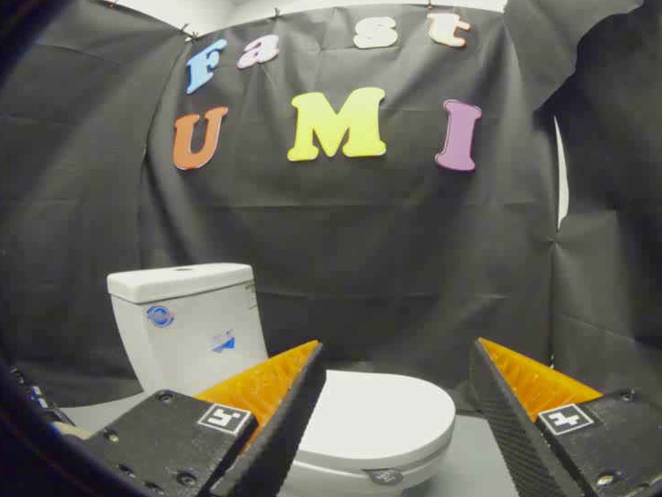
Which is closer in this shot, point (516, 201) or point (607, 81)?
point (607, 81)

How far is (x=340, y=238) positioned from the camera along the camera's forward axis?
3.787ft

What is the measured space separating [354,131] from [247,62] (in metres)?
0.778

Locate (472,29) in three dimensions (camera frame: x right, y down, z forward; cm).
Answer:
(55.1, -114.4, 83.1)

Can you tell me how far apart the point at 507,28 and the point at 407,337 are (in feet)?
5.515

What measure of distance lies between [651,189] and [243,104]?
4.976ft

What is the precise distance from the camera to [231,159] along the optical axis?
1206mm

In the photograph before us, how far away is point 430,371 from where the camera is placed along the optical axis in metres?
1.124

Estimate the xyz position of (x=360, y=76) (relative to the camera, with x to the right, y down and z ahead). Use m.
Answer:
(0.078, -0.806, 1.009)

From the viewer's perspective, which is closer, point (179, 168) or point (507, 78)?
point (507, 78)

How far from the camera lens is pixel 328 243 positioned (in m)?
1.169

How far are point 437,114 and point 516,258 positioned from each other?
69.7cm

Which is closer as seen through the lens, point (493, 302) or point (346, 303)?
point (493, 302)

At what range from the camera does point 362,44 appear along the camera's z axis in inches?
39.24

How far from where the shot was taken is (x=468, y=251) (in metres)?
1.017

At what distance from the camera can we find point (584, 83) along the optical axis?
1.412 feet

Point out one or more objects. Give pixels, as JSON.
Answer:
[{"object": "glossy white oval toilet lid", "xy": [382, 420]}]

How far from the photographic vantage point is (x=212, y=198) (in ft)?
4.094
